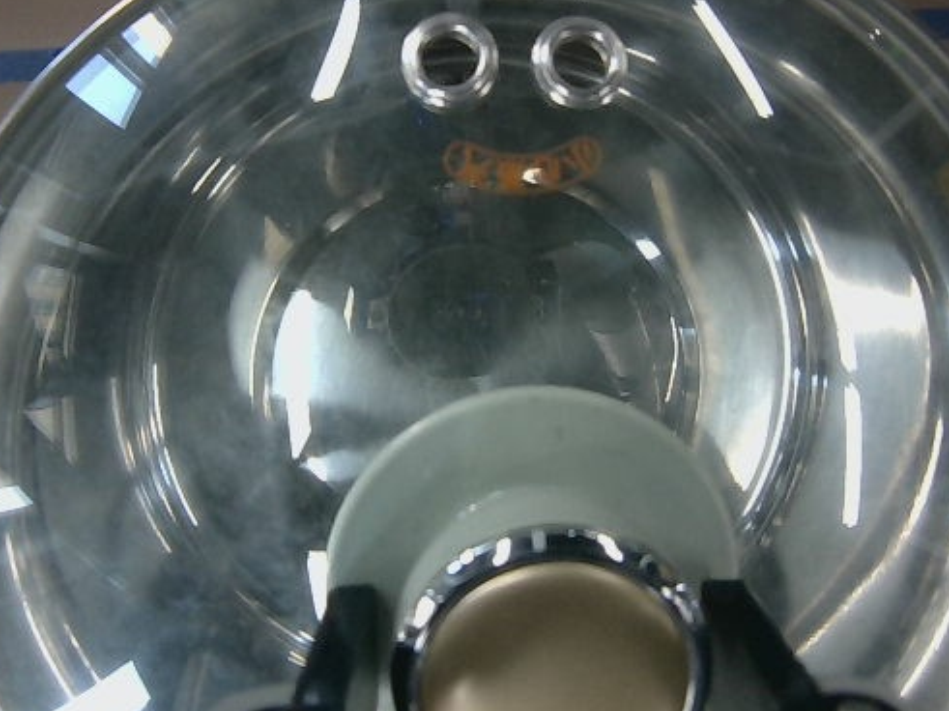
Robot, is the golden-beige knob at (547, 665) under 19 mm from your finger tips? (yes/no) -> No.
